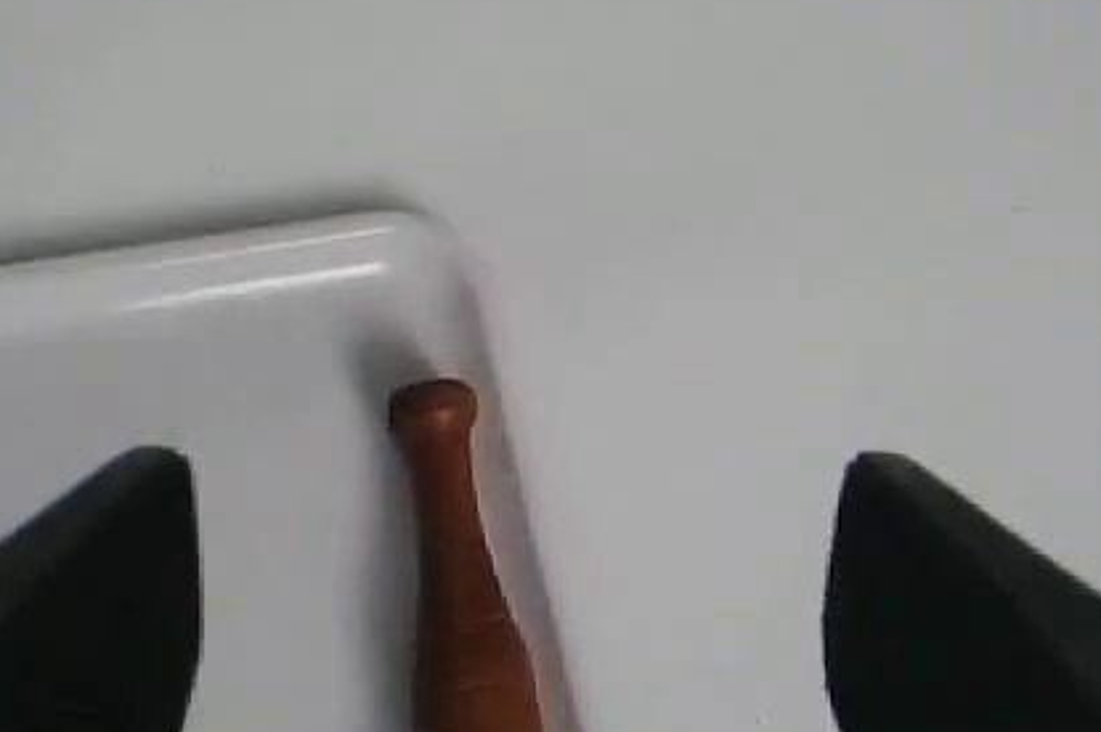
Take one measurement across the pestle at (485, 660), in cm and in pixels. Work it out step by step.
Actual span ≈ 2.8 cm
Edges: (415, 671), (525, 654)
Span in the image = sqrt((525 - 415)^2 + (671 - 654)^2) = 111 px
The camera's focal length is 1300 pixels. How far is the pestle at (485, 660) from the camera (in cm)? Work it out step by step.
Depth = focal length * actual span / span in the image = 1300 * 2.8 / 111 = 32.8 cm
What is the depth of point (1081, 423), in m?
0.426
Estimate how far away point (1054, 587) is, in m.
0.092
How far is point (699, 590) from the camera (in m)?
0.379
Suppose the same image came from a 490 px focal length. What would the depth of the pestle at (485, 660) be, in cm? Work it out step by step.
Depth = focal length * actual span / span in the image = 490 * 2.8 / 111 = 12.4 cm
